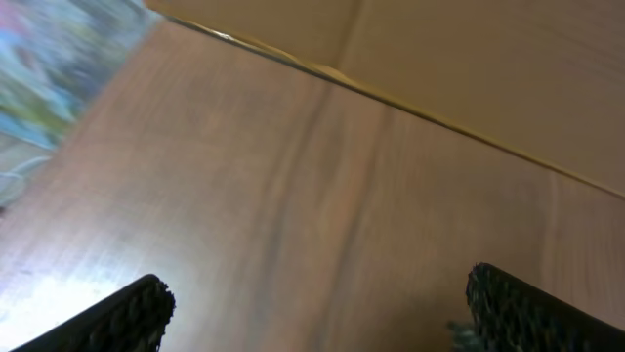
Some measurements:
What's the straight distance from the spot at pixel (3, 147) over to the spot at pixel (157, 141)? (Unit: cm)
About 57.5 centimeters.
Checking: how far is the spot at pixel (3, 147) from my camera right now? (Unit: cm)
About 61.3 centimeters.
Say the depth of the spot at pixel (418, 64). (Unit: cm)
About 28.7 centimeters.
Which is at a greater distance from the camera, the spot at pixel (538, 49) or the spot at pixel (157, 141)?
The spot at pixel (157, 141).
Compute the depth of the spot at pixel (361, 335) in camera coordinates. (Unit: cm)
About 25.0 centimeters.
